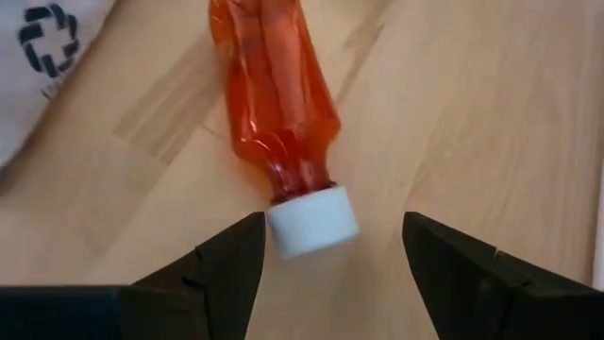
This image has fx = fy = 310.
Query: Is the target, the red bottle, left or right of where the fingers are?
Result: Left.
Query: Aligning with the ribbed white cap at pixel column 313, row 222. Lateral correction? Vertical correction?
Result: Left by 0.7 cm / up by 0.6 cm.
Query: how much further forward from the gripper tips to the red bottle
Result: 0.5 cm.
